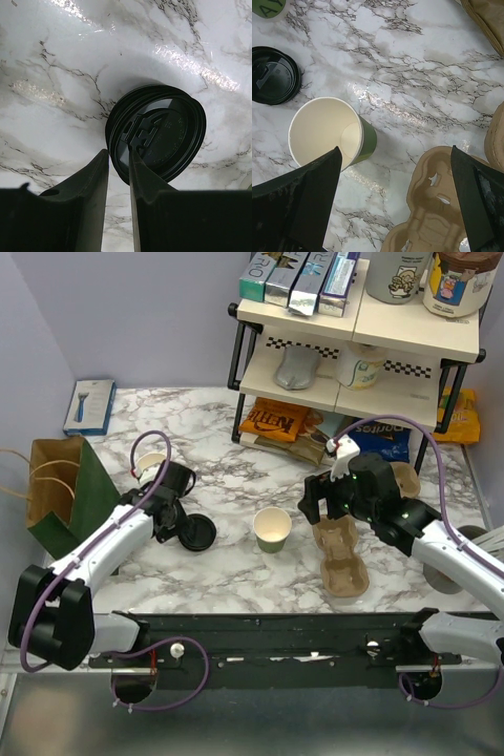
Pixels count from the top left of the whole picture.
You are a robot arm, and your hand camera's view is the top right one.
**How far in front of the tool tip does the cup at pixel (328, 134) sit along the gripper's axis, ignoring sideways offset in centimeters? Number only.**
10.4

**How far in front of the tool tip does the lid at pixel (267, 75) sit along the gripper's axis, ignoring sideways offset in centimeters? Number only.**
20.8

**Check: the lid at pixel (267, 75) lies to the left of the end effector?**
yes

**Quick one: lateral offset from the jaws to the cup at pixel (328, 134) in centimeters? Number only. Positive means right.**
-10.1

